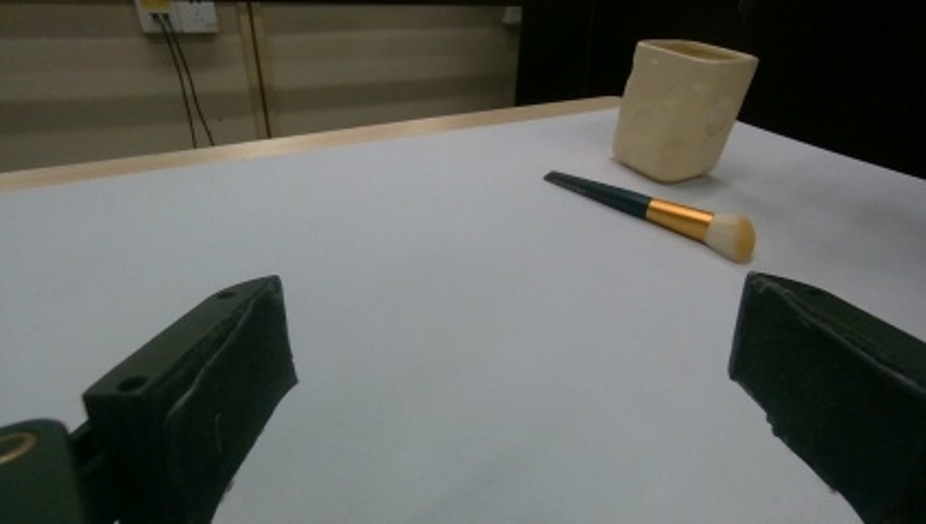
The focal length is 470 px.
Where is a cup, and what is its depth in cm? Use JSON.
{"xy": [689, 81], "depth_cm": 37.6}
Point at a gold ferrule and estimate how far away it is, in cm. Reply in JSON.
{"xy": [682, 219], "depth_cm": 34.7}
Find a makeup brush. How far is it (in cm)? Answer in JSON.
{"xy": [723, 232], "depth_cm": 32.7}
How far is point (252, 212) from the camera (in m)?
0.332
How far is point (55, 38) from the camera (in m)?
1.049
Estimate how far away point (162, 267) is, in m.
0.274
